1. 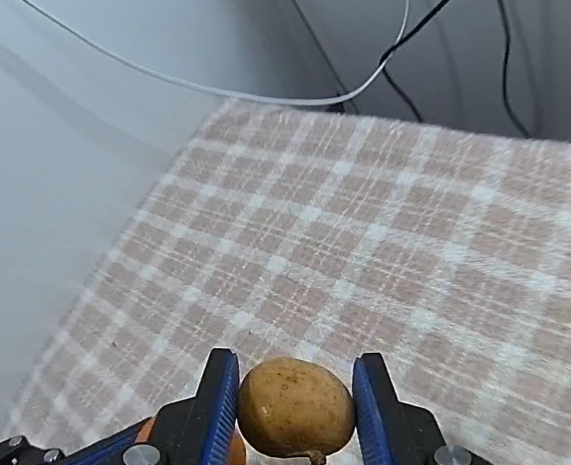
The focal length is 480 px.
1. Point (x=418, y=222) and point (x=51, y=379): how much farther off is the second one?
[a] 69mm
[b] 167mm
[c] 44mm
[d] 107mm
a
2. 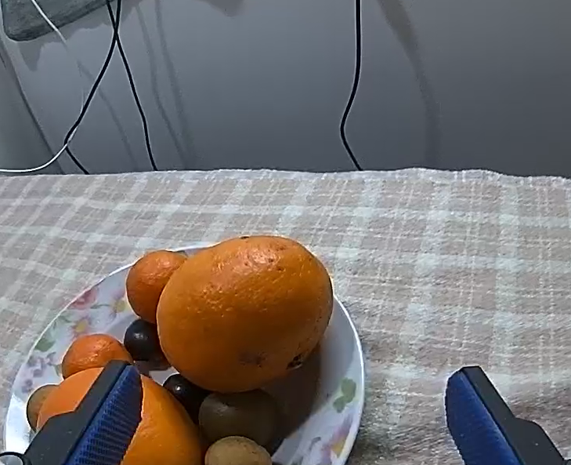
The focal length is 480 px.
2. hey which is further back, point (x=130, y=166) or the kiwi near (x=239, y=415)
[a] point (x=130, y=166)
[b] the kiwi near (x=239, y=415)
a
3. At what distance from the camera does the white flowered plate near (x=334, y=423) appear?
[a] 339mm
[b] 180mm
b
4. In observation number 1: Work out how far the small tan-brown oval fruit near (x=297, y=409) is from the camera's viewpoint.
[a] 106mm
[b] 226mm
a
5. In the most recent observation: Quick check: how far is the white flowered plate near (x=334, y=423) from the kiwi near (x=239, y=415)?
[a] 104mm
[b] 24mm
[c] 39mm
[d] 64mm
c
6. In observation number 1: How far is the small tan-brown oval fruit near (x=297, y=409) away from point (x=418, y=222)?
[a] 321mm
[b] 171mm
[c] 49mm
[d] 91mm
b
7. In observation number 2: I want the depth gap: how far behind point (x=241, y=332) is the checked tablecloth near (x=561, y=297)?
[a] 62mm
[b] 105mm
a
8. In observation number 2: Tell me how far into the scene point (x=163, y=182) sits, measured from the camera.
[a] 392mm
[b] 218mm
a
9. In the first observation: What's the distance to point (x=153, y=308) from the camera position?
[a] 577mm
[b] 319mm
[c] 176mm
b
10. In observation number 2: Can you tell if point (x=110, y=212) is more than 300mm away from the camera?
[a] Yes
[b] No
a
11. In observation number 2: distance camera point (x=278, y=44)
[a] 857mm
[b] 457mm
b
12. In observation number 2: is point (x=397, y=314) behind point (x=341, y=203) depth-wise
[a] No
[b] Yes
a
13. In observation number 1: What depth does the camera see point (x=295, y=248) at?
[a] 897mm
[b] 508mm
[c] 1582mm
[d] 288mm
d
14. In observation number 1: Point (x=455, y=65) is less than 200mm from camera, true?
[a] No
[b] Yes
a
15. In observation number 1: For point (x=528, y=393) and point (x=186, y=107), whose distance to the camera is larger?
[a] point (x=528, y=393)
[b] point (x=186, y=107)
b
